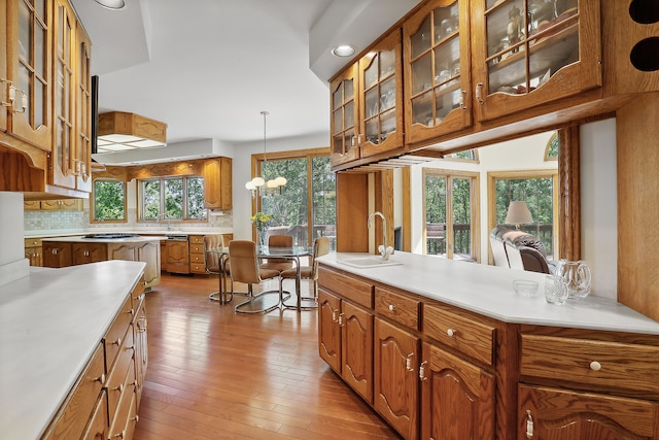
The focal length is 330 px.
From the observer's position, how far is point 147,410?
2111mm

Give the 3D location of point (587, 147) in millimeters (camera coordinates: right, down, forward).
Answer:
(1147, -320, 1484)

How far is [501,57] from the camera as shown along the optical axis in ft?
4.74

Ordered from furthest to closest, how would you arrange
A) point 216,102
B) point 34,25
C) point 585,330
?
point 216,102, point 34,25, point 585,330

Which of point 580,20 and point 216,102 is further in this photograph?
point 216,102

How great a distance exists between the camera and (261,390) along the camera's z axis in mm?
2363

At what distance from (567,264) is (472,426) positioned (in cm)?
76

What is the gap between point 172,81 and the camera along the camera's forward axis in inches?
150

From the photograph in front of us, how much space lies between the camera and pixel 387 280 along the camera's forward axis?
183 centimetres

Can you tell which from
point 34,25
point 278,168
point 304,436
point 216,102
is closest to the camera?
point 34,25

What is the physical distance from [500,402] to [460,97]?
4.41 feet

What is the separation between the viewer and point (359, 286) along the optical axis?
2090 mm

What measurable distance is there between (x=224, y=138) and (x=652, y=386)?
6.62 meters

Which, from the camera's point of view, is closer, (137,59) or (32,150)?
(32,150)

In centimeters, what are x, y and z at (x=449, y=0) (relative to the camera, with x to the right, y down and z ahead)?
(61, -111, 169)

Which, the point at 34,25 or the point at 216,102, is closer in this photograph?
the point at 34,25

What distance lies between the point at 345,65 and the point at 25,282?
2578 mm

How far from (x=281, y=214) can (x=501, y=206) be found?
4093 mm

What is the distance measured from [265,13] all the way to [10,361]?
257cm

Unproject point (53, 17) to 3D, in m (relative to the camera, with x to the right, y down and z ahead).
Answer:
(-1.24, -0.91, 1.50)

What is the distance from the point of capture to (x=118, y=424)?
4.53 feet

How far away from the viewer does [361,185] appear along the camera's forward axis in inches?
121

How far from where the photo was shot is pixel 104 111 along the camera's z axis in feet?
15.8
